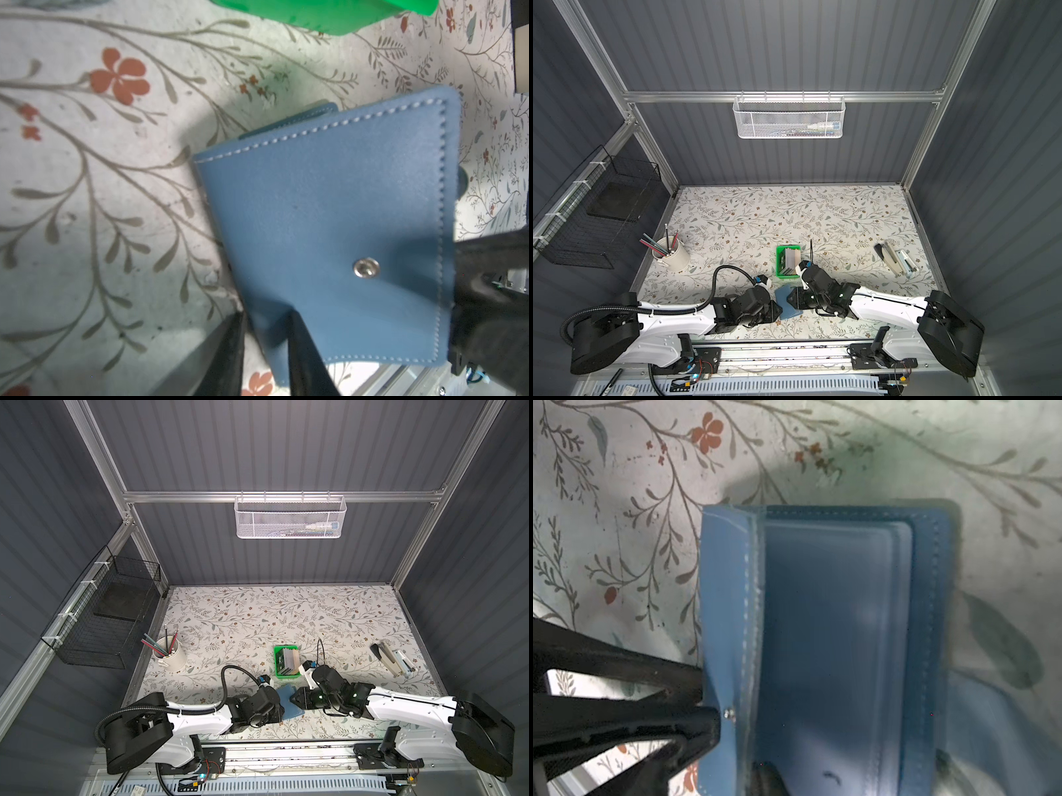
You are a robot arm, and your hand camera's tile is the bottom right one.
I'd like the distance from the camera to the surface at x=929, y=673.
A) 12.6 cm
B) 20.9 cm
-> A) 12.6 cm
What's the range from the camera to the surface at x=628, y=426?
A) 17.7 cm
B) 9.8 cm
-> A) 17.7 cm
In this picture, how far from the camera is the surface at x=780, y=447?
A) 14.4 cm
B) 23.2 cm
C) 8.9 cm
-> A) 14.4 cm
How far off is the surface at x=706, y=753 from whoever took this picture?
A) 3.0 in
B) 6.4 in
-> B) 6.4 in
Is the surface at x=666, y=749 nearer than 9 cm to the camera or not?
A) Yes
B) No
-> B) No
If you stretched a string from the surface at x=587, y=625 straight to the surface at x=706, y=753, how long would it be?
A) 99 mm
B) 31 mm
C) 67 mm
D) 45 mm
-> A) 99 mm
